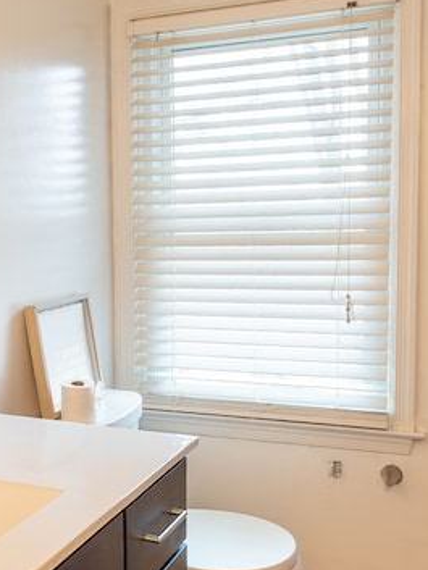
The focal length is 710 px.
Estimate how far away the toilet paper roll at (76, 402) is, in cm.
189.9
